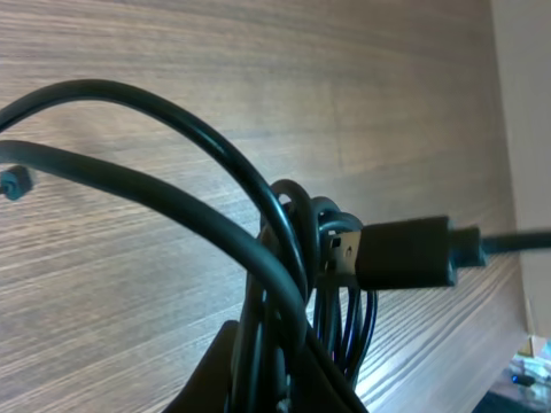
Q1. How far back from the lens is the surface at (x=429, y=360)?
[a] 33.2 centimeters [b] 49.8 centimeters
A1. [b]

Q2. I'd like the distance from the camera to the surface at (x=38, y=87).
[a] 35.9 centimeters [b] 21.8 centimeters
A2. [b]

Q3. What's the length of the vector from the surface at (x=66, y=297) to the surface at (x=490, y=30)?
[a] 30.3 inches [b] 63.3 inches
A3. [a]

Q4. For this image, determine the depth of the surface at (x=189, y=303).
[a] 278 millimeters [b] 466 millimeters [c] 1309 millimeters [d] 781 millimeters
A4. [a]

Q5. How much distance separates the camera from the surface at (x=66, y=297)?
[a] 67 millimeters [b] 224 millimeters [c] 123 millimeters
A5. [b]

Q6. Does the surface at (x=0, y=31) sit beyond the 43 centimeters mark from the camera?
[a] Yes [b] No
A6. [b]

